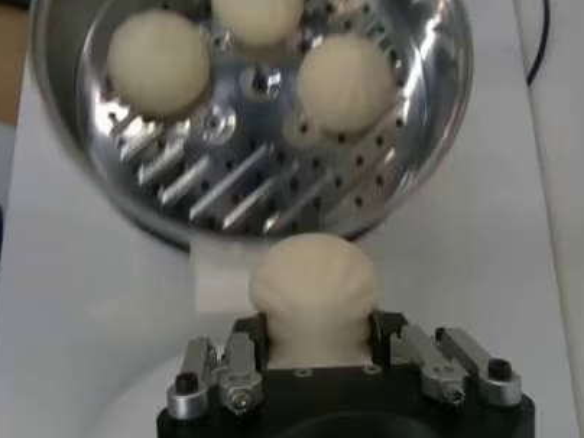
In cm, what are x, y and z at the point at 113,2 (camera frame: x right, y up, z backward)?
(-14.7, 17.8, -39.0)

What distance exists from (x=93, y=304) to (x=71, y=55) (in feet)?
0.79

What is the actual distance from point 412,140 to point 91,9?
27.4cm

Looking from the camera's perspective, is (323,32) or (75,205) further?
(75,205)

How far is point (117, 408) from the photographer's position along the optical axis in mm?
436

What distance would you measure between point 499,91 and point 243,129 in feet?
1.17

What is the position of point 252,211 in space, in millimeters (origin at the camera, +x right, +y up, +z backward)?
(-30, 6, -366)

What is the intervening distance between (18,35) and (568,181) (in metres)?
1.41

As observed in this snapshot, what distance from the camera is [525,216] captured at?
552mm

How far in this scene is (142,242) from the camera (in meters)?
0.50

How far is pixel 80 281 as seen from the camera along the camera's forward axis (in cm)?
47.8

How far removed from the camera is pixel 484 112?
0.57 m

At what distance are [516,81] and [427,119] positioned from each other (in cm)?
29.0

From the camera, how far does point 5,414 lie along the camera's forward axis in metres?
0.44

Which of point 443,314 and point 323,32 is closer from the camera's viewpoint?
point 323,32

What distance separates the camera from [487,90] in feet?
1.87

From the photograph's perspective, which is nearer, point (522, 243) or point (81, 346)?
point (81, 346)

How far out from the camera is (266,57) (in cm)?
39.6

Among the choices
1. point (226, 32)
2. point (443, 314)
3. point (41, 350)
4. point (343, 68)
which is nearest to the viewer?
point (343, 68)

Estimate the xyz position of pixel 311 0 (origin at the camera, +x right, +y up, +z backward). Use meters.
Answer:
(0.017, 0.190, -0.413)

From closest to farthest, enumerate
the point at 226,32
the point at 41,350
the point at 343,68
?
the point at 343,68
the point at 226,32
the point at 41,350

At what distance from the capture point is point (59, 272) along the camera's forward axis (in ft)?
1.57

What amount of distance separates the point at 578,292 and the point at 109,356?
510 mm
